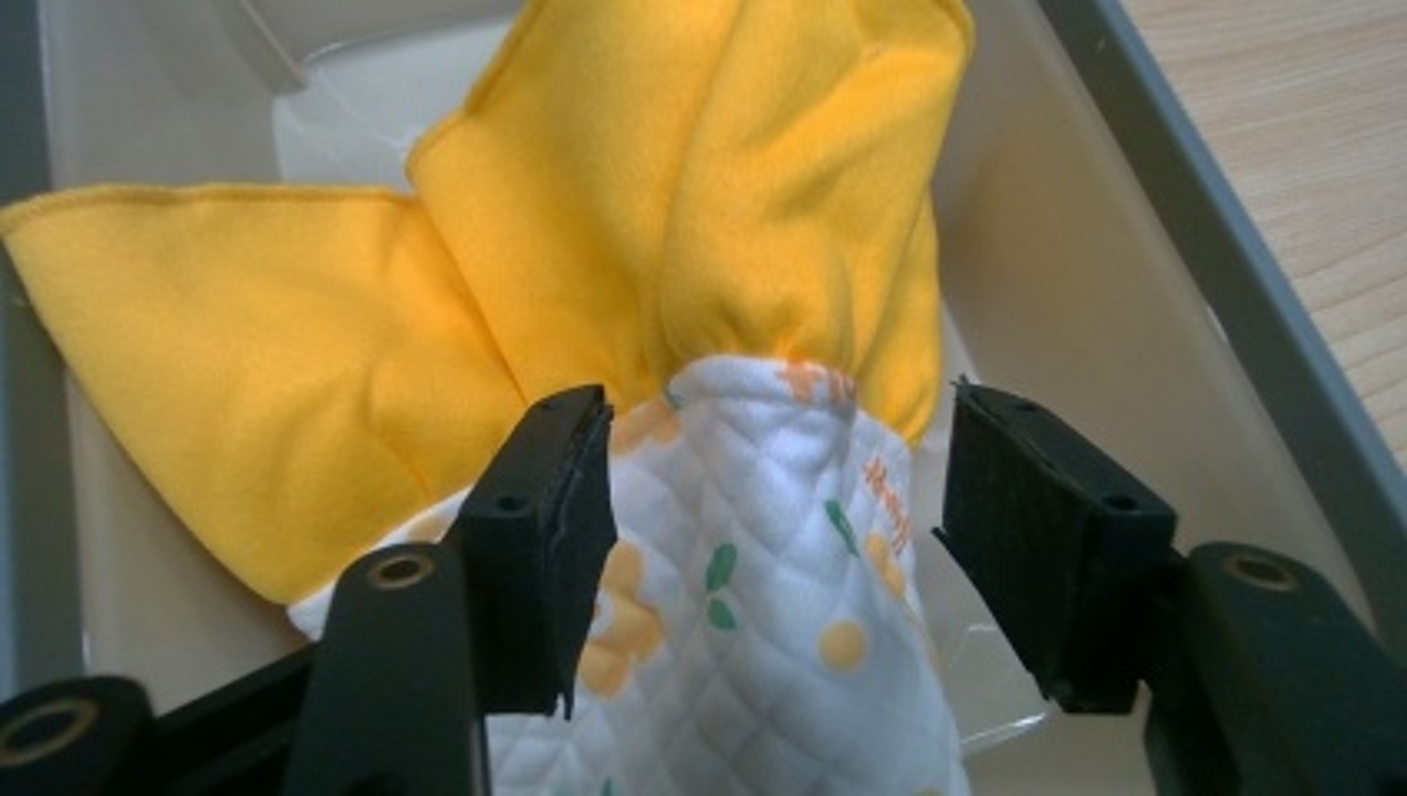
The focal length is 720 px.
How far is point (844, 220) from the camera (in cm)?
11.6
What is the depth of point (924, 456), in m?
0.196
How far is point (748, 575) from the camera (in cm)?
10.6
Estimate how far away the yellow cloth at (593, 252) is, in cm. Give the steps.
True size ≈ 14.2 cm
Endpoints: (85, 385), (930, 165)
Apparent size = sqrt((930 - 85)^2 + (385 - 165)^2) = 873 px
Distance from the camera = focal length * true size / apparent size = 720 * 14.2 / 873 = 11.7 cm
